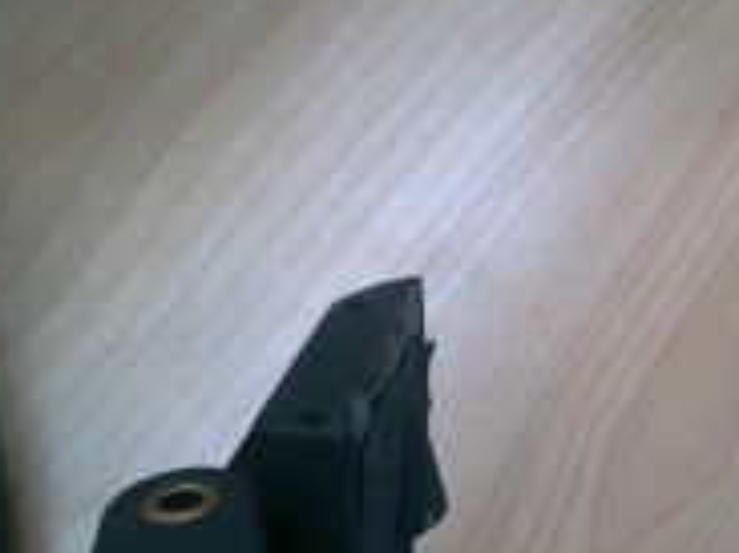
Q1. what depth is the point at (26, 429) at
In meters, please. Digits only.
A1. 0.161

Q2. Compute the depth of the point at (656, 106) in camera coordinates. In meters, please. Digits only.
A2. 0.196

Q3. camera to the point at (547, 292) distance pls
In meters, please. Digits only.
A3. 0.175

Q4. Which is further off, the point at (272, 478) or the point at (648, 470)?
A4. point at (648, 470)

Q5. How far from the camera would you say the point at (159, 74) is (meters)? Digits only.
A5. 0.195

